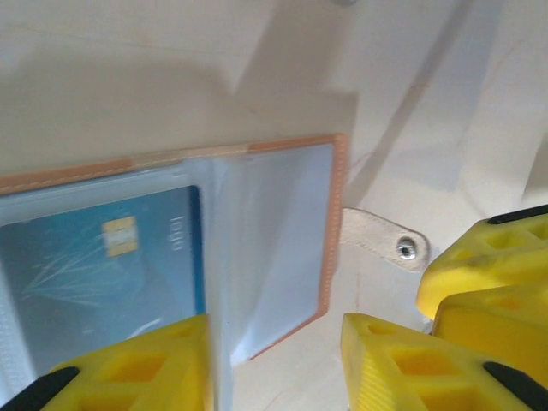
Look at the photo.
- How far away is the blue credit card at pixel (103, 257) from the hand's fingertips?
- 2.1 in.
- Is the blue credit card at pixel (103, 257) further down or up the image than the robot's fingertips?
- Up.
